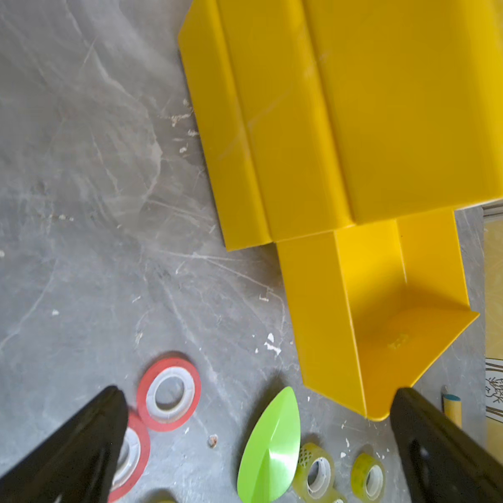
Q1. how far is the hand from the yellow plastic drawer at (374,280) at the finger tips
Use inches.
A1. About 8.9 inches straight-line.

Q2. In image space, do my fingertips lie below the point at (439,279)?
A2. Yes.

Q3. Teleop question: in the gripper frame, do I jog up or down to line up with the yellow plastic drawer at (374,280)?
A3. Shift down.

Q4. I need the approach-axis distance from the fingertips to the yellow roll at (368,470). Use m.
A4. Approximately 0.125 meters.

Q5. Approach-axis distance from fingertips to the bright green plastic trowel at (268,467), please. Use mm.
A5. Looks like 93 millimeters.

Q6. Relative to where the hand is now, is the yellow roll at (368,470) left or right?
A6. Right, that's it.

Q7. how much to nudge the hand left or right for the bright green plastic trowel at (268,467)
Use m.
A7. About 0.014 meters right, I think.

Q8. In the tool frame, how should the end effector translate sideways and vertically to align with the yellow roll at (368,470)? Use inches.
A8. Move 5.5 inches right and 11.6 inches down.

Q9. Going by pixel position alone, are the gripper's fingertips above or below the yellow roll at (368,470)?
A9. The gripper's fingertips appear above the yellow roll at (368,470) in the picture.

